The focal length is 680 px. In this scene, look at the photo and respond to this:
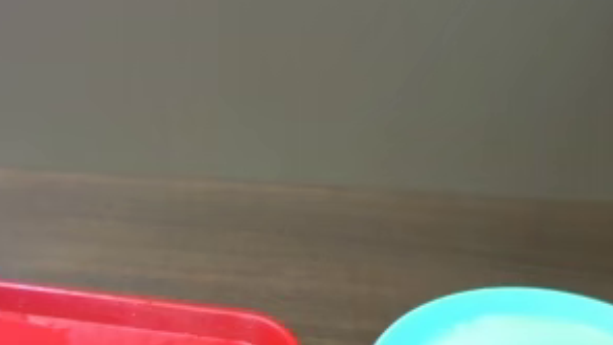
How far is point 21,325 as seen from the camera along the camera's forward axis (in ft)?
1.42

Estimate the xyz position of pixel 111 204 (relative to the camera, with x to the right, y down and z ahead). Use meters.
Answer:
(-0.171, 0.029, 0.603)

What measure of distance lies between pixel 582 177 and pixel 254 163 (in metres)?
0.30

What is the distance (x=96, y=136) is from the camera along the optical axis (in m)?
0.65

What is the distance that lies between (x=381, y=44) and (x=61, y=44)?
0.29m

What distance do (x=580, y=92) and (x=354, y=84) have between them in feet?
0.64

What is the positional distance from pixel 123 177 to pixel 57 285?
193mm

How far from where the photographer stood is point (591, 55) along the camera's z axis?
1.827 feet

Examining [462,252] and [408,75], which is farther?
[408,75]

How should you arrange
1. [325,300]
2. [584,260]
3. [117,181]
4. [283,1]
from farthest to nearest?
[117,181]
[283,1]
[584,260]
[325,300]

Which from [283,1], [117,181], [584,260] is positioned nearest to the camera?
[584,260]

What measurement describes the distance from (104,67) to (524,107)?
1.234 ft

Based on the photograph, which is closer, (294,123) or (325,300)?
(325,300)

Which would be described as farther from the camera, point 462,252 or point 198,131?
point 198,131

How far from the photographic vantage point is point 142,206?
0.60m

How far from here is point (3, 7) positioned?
2.022 feet

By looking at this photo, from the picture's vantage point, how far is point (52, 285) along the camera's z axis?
482mm

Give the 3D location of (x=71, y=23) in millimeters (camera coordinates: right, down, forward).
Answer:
(-206, -131, 613)

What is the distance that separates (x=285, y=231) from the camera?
0.56 m

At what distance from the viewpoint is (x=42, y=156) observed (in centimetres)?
66.9

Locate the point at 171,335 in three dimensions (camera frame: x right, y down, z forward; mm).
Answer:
(-84, 102, 423)

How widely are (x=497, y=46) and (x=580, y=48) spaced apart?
2.72 inches

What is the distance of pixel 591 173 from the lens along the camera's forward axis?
596mm
